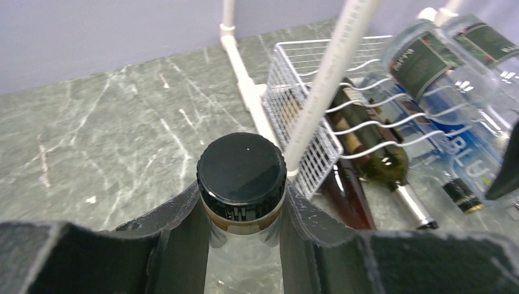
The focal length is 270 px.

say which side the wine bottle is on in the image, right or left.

right

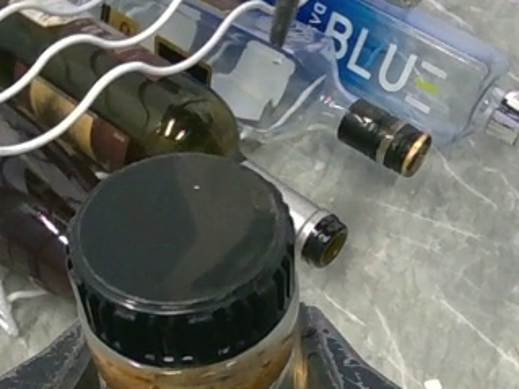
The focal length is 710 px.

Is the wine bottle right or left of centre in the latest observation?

left

